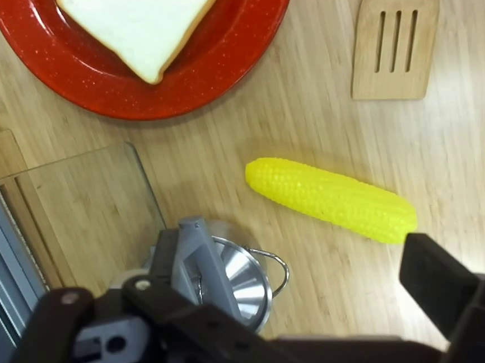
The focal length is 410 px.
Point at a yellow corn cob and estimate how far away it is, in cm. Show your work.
Location: (331, 200)
Edge pixels: (246, 165), (416, 228)
Apparent size = √((416 - 246)² + (228 - 165)²) = 181 px
Actual size ≈ 15.3 cm
Depth = focal length · actual size / apparent size = 410 · 15.3 / 181 = 34.7 cm
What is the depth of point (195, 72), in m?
0.352
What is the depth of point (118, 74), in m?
0.365
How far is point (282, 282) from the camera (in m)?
0.425
